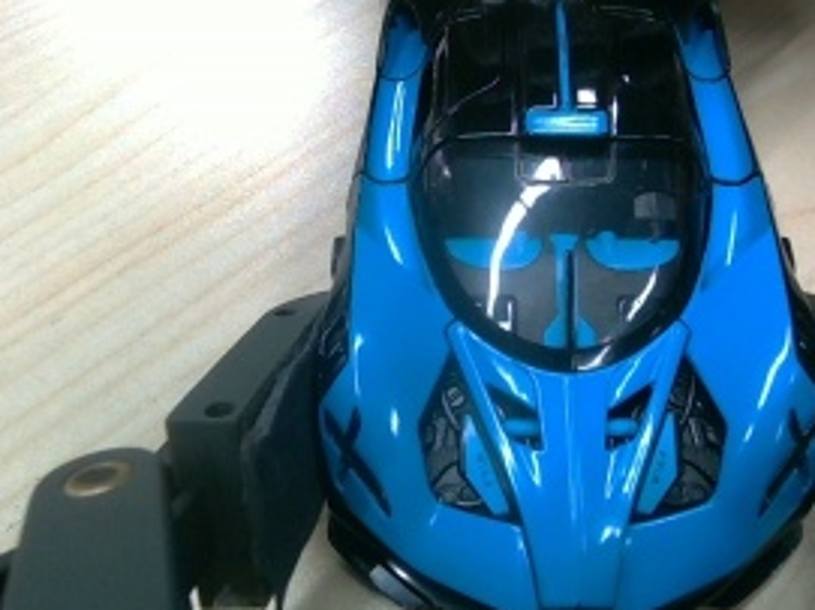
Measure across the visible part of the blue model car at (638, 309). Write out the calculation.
Real span: about 5.7 cm
Opposite edges: (335, 291), (806, 320)
Span in the image = sqrt((806 - 335)^2 + (320 - 291)^2) = 472 px
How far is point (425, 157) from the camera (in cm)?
8.5
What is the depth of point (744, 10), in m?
0.160
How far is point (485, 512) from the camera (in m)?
0.072
